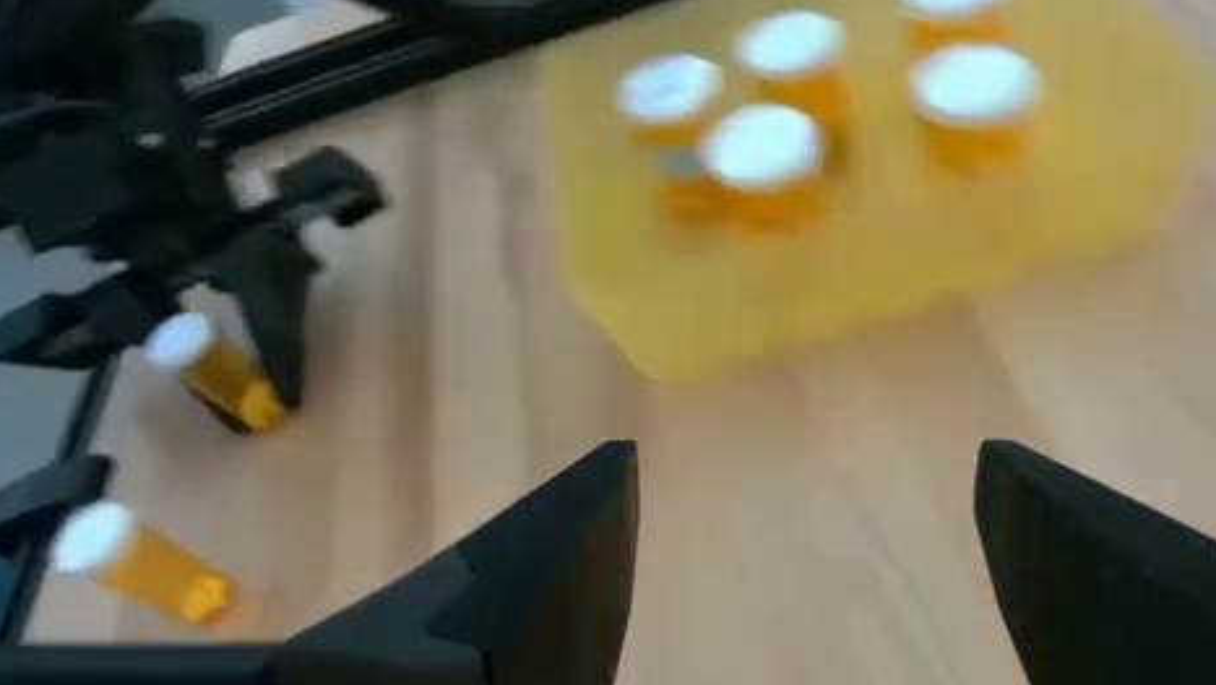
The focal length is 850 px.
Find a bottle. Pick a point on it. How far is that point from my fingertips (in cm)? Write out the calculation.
Where the fingertips would meet: pixel (806, 470), depth ≈ 10.9 cm
Bottle: pixel (972, 79), depth ≈ 33.3 cm
Forward = object depth - fingertip depth = 33.3 - 10.9 = 22.4 cm
Right of the fingertips ≈ 8.8 cm
Down from the fingertips ≈ -11.6 cm
Total distance = √(forward² + right² + down²) = √(22.4² + 8.8² + (-11.6)²) = 26.7 cm
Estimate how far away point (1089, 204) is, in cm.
33.2
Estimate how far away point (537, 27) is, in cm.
56.1
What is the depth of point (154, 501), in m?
0.383
